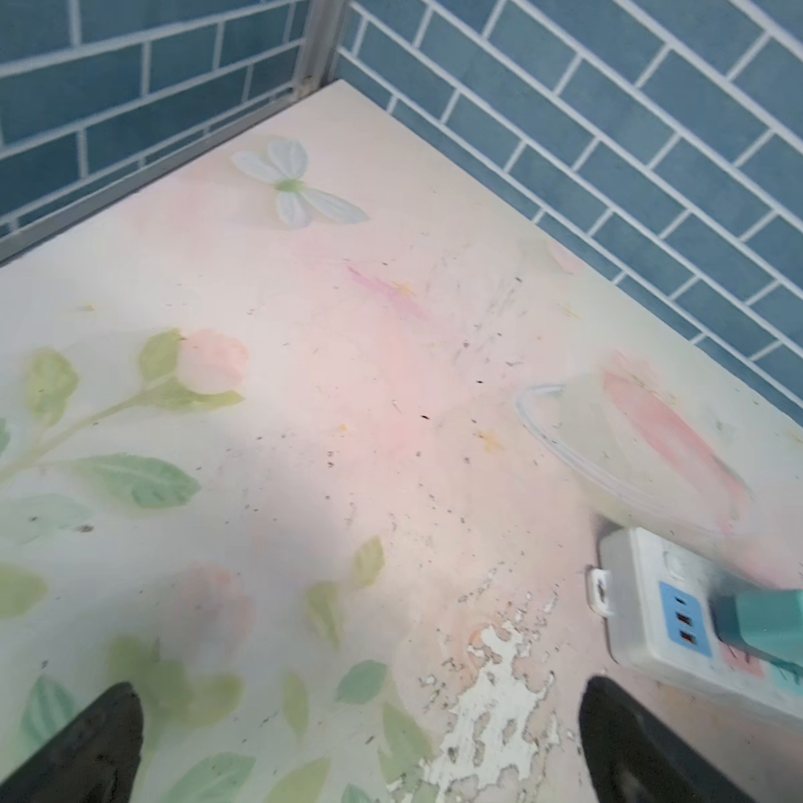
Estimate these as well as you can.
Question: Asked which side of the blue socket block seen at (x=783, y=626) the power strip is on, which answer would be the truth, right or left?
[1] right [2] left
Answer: 2

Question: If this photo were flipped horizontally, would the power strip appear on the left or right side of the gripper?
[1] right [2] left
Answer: 2

